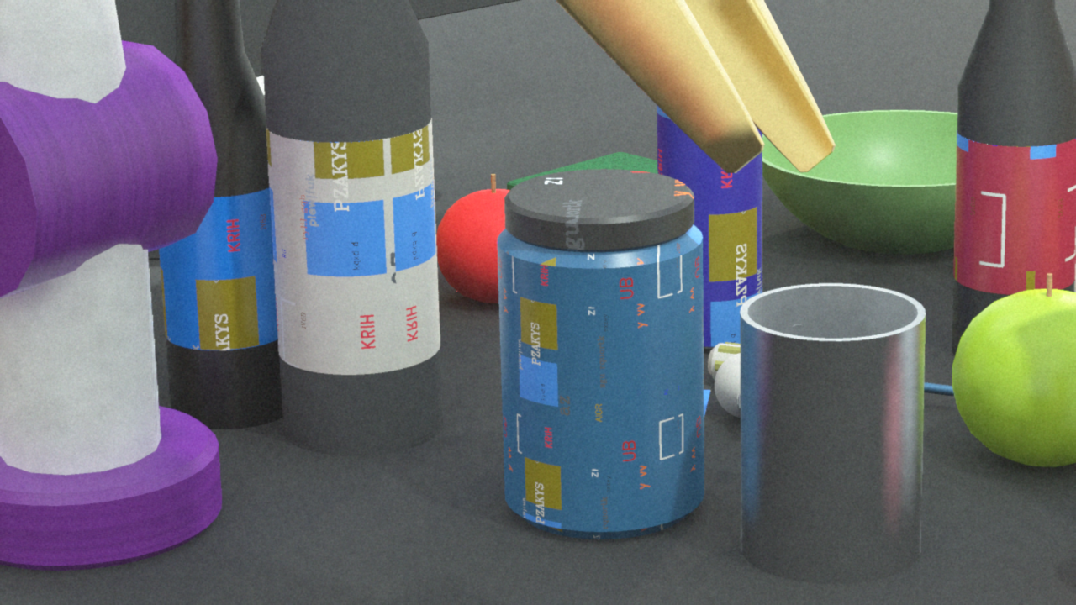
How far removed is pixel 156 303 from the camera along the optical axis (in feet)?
4.936

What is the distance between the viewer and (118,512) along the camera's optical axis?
45.31 inches

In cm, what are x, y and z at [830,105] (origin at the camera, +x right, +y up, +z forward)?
(20.1, 13.5, 189.2)

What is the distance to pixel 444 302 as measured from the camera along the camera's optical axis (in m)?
1.494

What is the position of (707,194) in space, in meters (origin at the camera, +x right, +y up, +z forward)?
(0.084, 0.054, 1.372)

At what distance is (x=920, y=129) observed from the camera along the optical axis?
165.3cm

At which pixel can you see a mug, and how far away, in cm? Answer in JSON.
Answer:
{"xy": [831, 432], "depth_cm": 110.4}

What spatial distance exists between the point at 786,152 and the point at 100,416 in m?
0.361

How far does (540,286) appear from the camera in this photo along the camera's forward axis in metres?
1.142

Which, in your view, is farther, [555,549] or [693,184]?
[693,184]

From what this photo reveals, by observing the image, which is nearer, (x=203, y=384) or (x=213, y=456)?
(x=213, y=456)

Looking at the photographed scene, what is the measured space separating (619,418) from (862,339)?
0.117m

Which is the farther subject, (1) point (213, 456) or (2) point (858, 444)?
(1) point (213, 456)

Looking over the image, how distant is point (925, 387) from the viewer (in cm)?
131.3

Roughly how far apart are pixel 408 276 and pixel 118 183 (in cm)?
17.7

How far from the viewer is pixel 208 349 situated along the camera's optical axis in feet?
4.272

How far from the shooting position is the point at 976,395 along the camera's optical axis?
1.219 meters

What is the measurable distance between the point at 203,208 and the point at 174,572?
0.155 m
